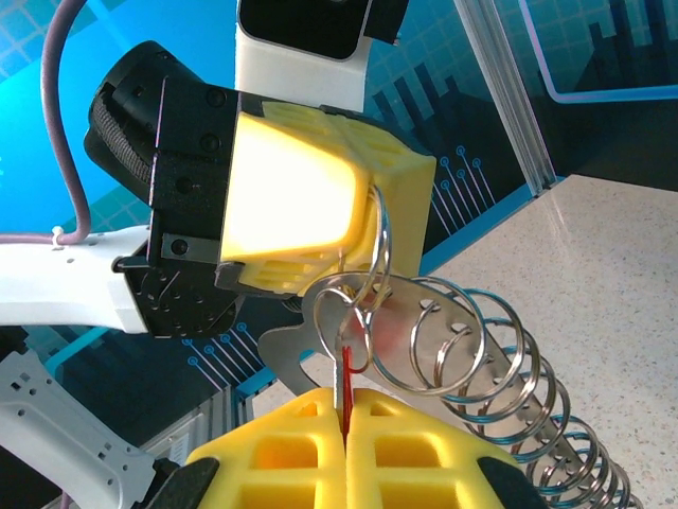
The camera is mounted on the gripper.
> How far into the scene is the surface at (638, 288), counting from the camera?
approx. 48.3 cm
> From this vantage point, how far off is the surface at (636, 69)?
approx. 52.5 cm
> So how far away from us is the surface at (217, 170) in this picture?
approx. 14.5 cm
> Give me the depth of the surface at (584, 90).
approx. 61.6 cm
